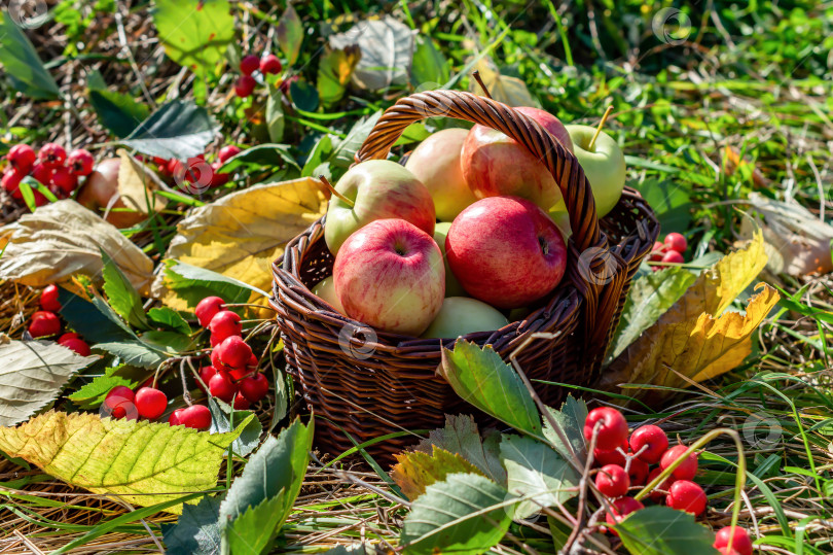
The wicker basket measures 21 cm across.
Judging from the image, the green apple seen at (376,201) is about 6 cm long.
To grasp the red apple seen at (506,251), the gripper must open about 7 cm.
